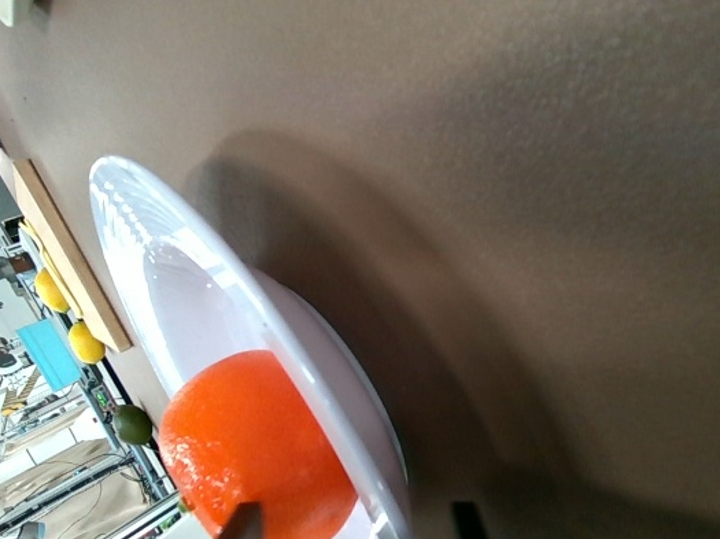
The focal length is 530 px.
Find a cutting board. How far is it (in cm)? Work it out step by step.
Pixel: (41, 216)
Edges: (14, 165), (118, 351)
Apparent size = √((118 - 14)² + (351 - 165)²) = 213 px
Physical size ≈ 23.4 cm
Distance = focal length × physical size / apparent size = 530 × 23.4 / 213 = 58.2 cm
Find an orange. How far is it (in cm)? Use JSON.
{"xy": [243, 439], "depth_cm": 15.7}
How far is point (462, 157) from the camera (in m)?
0.096
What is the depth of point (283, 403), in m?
0.161
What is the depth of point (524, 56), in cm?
7.8
